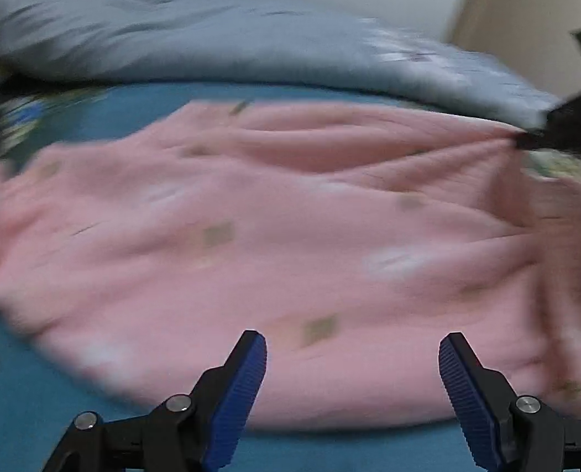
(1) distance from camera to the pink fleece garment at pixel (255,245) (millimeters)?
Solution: 246 mm
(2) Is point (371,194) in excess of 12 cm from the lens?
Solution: yes
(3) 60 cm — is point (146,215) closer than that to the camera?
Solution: yes
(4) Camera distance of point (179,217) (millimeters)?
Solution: 251 mm
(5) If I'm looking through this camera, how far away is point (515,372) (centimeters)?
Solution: 19.0 cm
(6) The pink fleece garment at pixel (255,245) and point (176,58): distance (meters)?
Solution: 0.383 m
